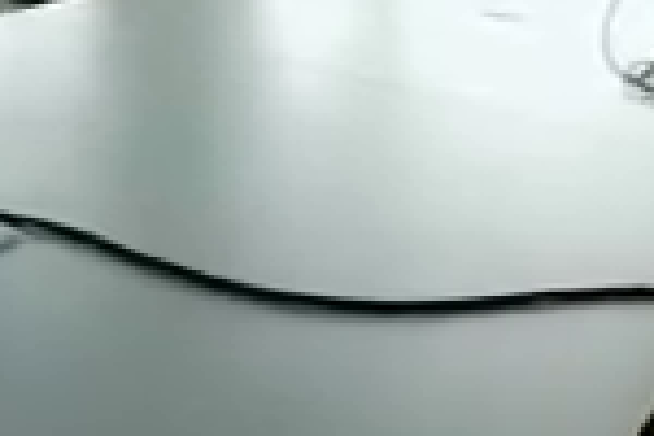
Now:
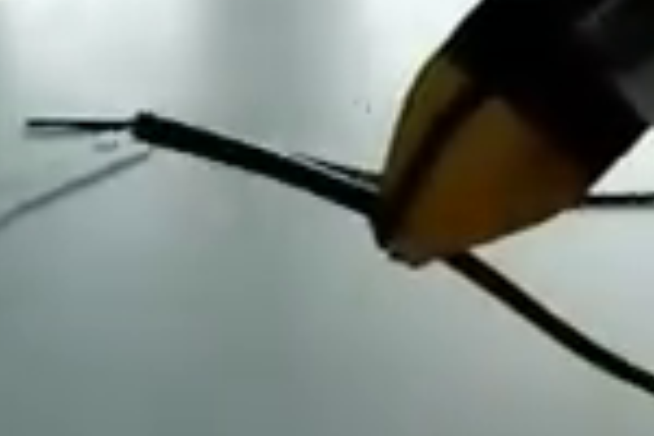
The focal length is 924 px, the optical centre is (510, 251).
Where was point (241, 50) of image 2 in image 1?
[117, 116]
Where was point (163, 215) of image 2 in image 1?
[23, 319]
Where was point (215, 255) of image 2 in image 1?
[74, 366]
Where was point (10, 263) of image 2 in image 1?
out of view
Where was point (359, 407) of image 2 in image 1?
out of view
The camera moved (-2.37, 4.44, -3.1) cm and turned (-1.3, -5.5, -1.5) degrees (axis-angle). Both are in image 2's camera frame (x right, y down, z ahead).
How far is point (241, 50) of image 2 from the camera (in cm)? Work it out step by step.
Match in image 1: (117, 116)
Lens distortion: too large to triangulate
Estimated depth: about 88.0 cm
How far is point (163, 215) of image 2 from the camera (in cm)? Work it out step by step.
Match in image 1: (23, 319)
Lens distortion: too large to triangulate
Estimated depth: about 55.5 cm
